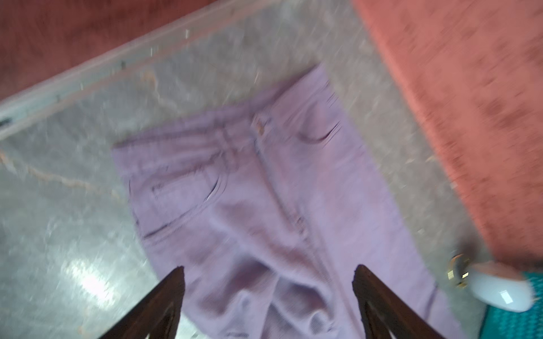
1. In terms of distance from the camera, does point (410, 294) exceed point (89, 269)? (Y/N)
Y
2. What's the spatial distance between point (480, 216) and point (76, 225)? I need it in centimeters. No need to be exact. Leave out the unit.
80
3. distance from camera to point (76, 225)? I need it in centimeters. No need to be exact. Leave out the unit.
19
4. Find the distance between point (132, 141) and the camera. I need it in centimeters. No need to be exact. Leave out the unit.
21
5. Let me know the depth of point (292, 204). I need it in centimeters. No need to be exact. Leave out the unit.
28
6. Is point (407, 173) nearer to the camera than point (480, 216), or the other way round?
point (407, 173)
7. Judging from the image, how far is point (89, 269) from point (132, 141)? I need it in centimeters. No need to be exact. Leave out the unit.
13
